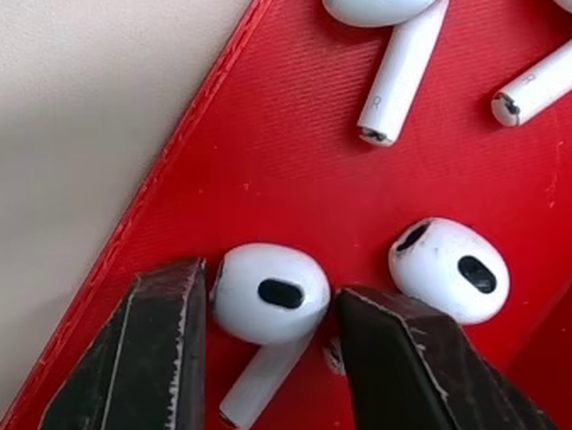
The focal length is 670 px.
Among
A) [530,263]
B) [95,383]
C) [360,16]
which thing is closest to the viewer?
[95,383]

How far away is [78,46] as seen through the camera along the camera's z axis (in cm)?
9.4

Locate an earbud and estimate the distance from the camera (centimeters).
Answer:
(469, 272), 10.0 centimeters

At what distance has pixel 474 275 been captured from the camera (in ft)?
0.328

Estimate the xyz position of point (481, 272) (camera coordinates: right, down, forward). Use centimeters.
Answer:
(2.8, 0.9, 10.0)

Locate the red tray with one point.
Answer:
(198, 176)

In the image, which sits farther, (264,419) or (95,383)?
(264,419)

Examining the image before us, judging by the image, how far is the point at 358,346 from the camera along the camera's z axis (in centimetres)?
9.2

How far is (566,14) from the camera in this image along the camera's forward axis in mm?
105

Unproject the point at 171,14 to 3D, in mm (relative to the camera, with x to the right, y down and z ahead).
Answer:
(-16, -28, 95)

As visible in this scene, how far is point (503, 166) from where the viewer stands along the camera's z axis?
108 mm

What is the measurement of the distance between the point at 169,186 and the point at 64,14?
0.028 metres

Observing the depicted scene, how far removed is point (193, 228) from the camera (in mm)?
100

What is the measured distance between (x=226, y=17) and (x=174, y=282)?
0.127ft

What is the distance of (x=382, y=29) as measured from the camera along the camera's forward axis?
0.326 ft

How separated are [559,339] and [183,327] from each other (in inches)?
2.63

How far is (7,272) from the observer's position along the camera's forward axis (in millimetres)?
97

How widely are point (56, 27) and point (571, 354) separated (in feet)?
0.302

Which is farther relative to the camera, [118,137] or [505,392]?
[118,137]
